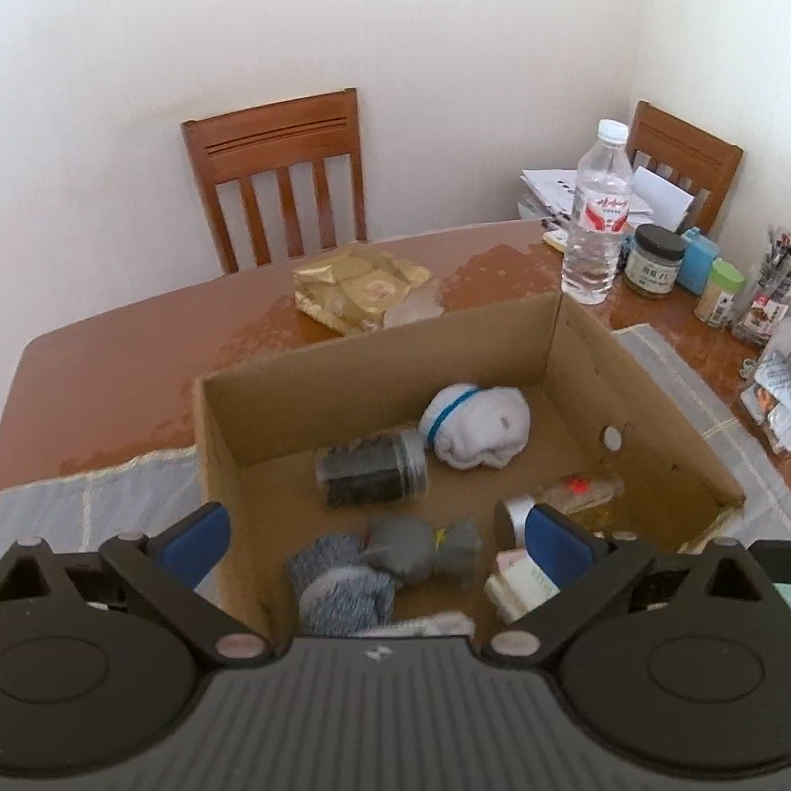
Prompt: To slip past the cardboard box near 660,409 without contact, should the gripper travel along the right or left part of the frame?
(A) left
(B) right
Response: A

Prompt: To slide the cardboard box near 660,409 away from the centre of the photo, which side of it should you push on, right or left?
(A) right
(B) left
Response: B

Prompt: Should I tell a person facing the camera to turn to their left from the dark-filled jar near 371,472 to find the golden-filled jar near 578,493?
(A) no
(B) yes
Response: B

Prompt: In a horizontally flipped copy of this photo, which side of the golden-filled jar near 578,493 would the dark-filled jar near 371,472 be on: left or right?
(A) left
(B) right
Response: B

